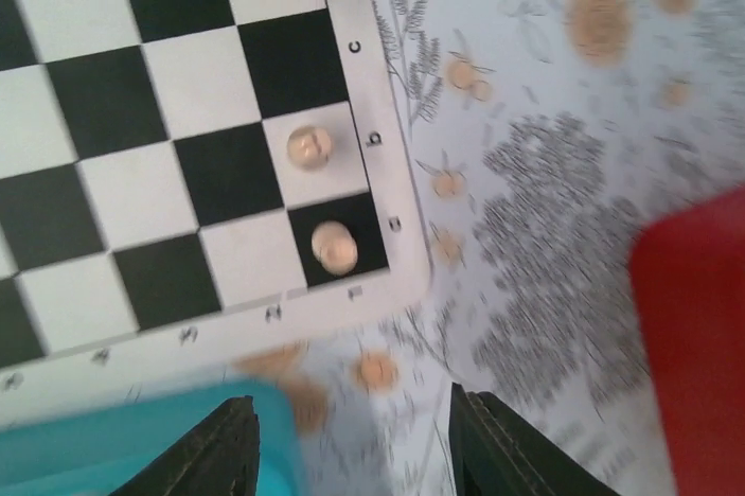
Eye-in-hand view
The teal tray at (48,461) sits fourteen centimetres from the gripper's fingertips.
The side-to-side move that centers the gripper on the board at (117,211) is ten centimetres left.
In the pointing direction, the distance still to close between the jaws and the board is ten centimetres.
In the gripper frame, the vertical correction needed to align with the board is one centimetre up.
